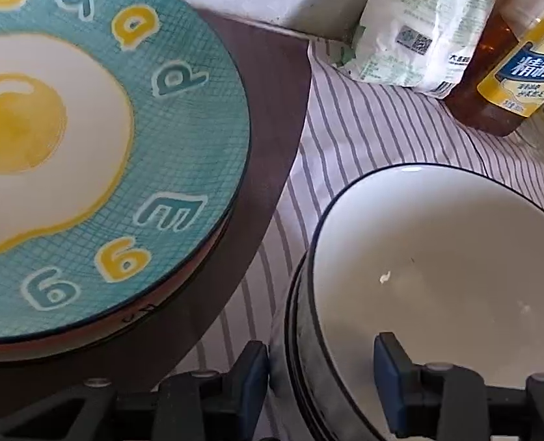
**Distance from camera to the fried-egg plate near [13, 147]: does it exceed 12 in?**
Nope.

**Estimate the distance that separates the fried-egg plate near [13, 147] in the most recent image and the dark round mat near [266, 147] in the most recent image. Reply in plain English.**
My estimate is 5.3 in.

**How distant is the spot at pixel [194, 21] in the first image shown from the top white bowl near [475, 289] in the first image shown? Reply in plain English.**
Roughly 6.8 in.

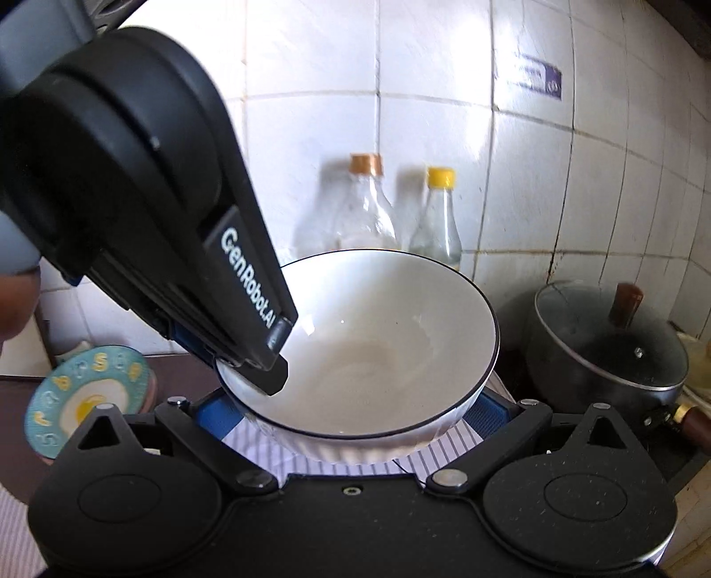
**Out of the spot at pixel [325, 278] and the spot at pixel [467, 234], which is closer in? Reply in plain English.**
The spot at pixel [325, 278].

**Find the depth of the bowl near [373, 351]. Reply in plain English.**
Looks like 5.8 in.

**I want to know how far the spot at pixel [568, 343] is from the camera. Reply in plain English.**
The camera is 12.1 in from the spot at pixel [568, 343].

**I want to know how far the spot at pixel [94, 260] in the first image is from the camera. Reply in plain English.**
Somewhere near 6.3 in.

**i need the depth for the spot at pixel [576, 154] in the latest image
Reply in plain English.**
Its depth is about 14.9 in.

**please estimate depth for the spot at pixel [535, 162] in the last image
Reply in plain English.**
That's 14.9 in.

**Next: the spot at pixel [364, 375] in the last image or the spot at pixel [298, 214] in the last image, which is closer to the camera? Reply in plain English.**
The spot at pixel [364, 375] in the last image sits closer.

